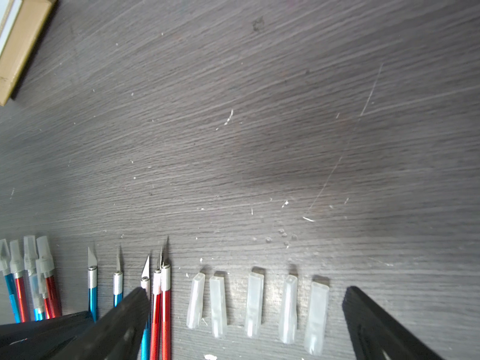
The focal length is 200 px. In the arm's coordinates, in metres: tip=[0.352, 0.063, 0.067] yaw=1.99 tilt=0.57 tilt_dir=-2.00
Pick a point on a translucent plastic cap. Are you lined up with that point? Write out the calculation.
Translucent plastic cap: pixel (287, 326)
Spot straight below the gripper: (282, 252)
Offset right in the picture ≈ 0.005 m
Offset up in the picture ≈ -0.048 m
Picture right, in the arm's axes = (cos(yaw), sin(yaw)) = (cos(1.99), sin(1.99)) = (-0.407, 0.913)
Picture up, in the arm's axes = (-sin(yaw), cos(yaw)) = (-0.913, -0.407)
Move = offset right * picture right + offset up * picture up = 0.005 * (-0.407, 0.913) + (-0.048) * (-0.913, -0.407) = (0.042, 0.024) m
Goal = tip + move = (0.352, 0.063) + (0.042, 0.024) = (0.394, 0.087) m
Length of the move = sqrt(0.042^2 + 0.024^2) = 0.048 m
Lined up (within 0.02 m)? 0.048 >= 0.02, so no
